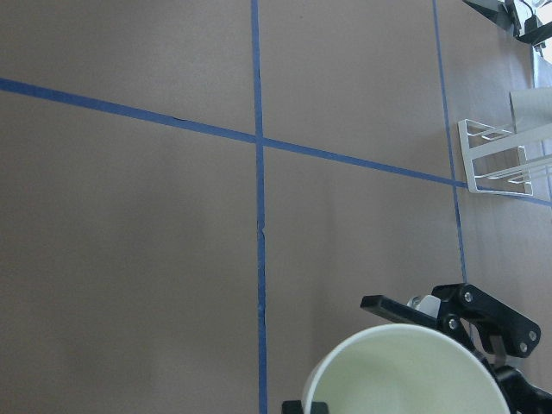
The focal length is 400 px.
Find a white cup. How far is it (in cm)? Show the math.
Pixel: (398, 368)
Endpoints: (315, 368), (485, 368)
Size in pixels = 485 - 315 = 170 px
Actual size ≈ 9.1 cm
Distance from the camera = focal length * actual size / size in pixels = 400 * 9.1 / 170 = 21.4 cm
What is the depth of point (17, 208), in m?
0.308
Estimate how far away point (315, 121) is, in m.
0.513
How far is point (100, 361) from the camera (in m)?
0.324
